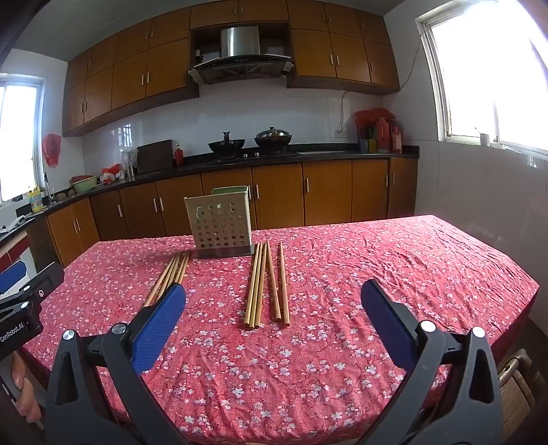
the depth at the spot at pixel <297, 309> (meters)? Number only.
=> 0.292
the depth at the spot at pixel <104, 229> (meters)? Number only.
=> 1.499
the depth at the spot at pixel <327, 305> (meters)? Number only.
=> 0.293
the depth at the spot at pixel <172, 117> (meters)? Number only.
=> 1.787
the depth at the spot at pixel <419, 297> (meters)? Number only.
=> 0.265
